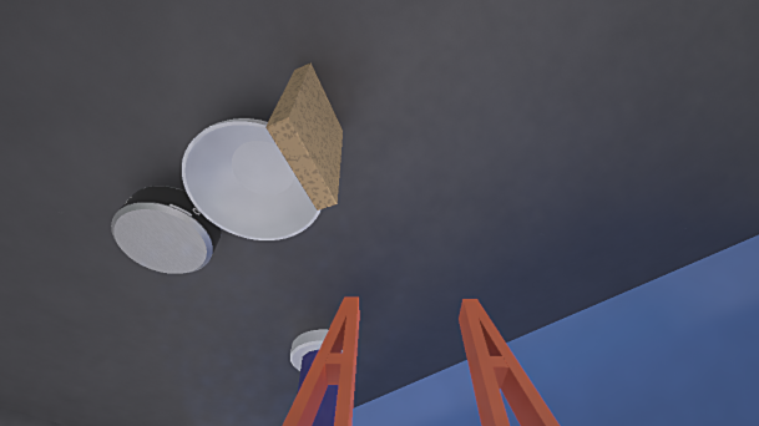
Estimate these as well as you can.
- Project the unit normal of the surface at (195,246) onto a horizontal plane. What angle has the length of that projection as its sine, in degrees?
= 0
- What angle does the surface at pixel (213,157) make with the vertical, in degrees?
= 53
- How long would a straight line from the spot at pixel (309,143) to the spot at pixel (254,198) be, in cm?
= 14.9
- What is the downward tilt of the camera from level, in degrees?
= 54
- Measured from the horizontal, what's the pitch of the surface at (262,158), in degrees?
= 0
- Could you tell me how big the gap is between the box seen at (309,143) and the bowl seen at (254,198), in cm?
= 1.0
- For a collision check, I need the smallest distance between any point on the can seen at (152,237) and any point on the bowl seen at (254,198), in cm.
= 1.4
